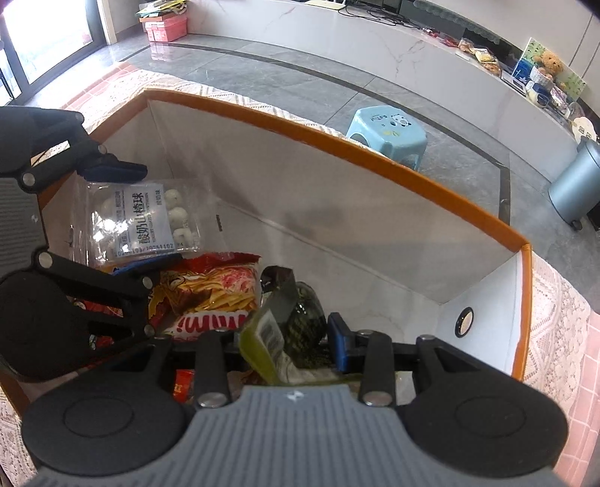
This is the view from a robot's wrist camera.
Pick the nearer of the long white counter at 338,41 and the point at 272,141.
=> the point at 272,141
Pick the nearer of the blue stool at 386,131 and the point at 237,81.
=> the blue stool at 386,131
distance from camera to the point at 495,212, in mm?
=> approximately 826 millimeters
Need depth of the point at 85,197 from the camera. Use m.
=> approximately 0.153 meters
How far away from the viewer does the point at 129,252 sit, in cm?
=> approximately 15.1 centimeters
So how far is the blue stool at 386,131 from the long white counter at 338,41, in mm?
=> approximately 822 millimeters
